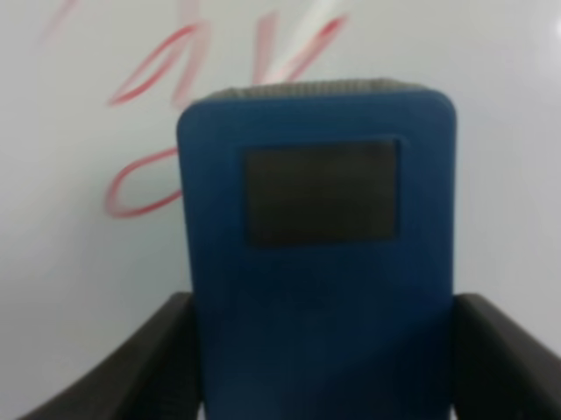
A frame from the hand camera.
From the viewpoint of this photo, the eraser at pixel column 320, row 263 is 10.2 cm away.
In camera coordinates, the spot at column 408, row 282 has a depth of 10.2 cm.
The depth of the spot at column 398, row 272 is 10.2 cm.
